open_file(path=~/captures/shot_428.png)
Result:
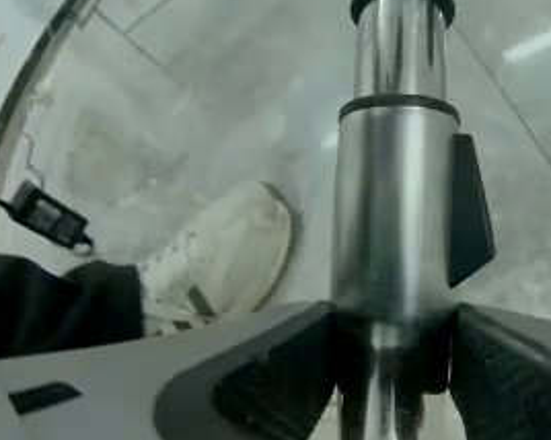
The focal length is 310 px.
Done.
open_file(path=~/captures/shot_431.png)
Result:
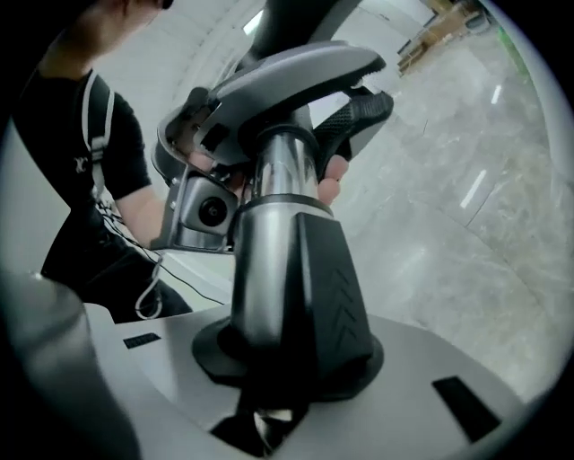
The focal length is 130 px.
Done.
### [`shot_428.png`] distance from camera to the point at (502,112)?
225mm

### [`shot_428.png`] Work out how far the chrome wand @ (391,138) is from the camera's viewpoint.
90mm

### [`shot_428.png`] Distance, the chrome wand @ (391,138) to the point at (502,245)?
193mm

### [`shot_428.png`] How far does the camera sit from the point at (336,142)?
330mm

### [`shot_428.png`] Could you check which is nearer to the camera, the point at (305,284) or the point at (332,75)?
The point at (305,284)

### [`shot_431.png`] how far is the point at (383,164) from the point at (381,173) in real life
96mm

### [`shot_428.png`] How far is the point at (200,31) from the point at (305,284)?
575mm

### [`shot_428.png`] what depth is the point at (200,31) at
614mm

